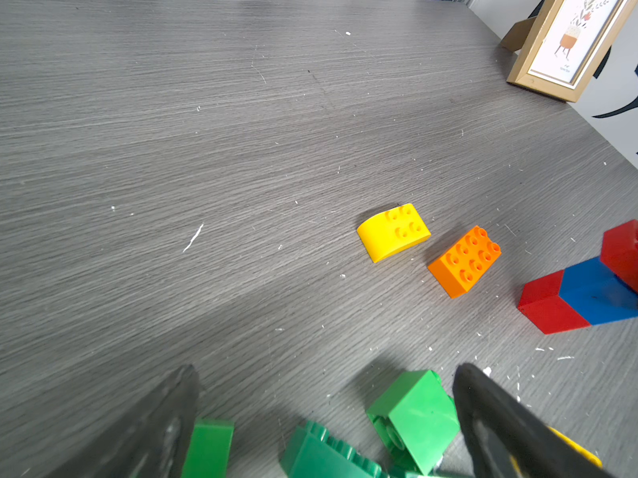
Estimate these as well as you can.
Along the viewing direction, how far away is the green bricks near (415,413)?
approximately 15.1cm
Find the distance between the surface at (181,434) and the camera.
approximately 8.8cm
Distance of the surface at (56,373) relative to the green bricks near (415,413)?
approximately 19.2cm
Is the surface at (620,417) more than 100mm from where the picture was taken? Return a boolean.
true
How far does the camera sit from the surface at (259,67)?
approximately 29.6cm
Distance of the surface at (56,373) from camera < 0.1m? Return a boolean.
false
